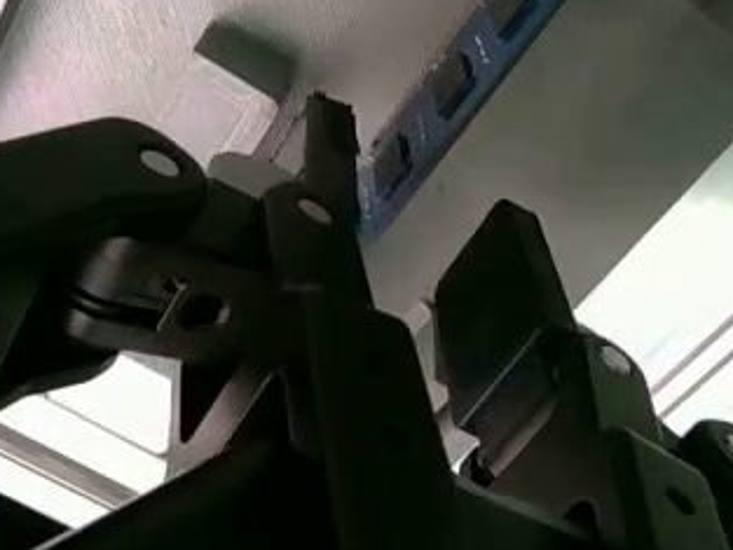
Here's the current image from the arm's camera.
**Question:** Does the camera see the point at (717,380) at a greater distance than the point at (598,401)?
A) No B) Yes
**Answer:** B

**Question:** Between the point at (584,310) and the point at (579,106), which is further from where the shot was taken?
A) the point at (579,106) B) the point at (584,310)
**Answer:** B

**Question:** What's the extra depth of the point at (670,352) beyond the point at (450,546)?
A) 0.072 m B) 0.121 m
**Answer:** B

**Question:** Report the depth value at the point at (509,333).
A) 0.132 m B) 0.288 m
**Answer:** A

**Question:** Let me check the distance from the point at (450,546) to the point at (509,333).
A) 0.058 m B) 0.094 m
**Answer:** A

